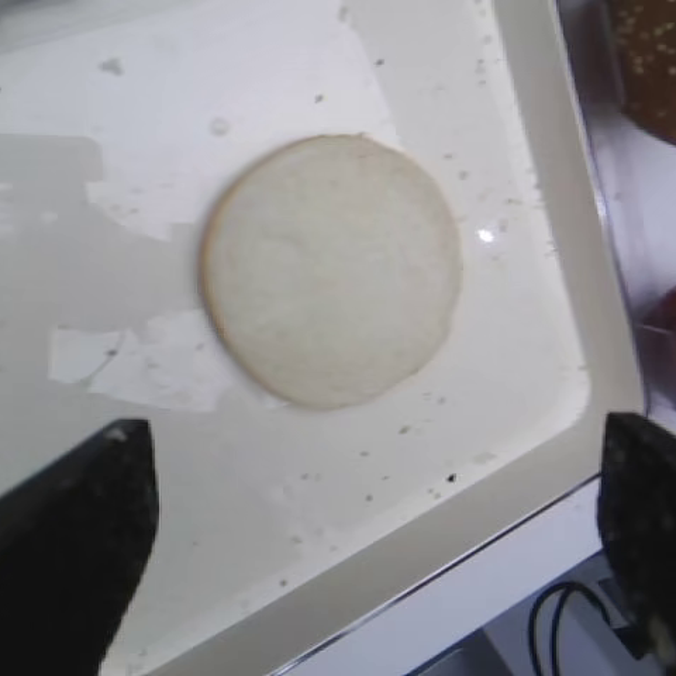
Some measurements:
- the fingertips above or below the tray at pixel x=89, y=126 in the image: below
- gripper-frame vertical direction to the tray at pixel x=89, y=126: up
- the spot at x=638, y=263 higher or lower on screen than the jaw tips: higher
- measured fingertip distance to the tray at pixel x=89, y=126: 15.0 cm
